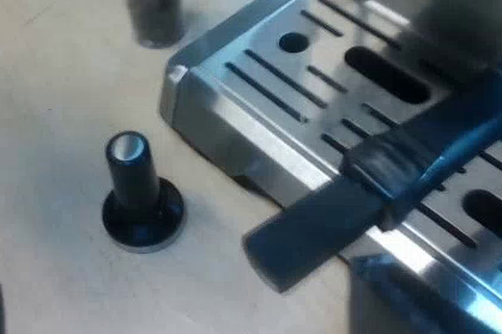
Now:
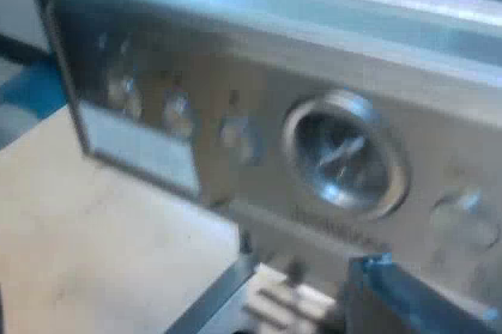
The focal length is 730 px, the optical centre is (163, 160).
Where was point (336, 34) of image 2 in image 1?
out of view
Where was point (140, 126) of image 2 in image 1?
out of view
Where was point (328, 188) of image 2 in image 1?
out of view
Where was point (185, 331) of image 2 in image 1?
[234, 27]
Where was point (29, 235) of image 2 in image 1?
out of view
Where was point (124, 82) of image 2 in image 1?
out of view
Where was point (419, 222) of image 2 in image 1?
out of view
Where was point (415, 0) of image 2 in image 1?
out of view
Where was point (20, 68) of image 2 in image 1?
out of view
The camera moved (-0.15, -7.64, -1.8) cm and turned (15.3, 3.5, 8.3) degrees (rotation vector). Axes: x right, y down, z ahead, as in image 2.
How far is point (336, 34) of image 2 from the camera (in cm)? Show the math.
Same point in image 1: out of view, so can't triangulate
Depth ≈ 21.4 cm
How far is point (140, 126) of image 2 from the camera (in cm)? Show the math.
Same point in image 1: out of view, so can't triangulate
Depth ≈ 31.3 cm
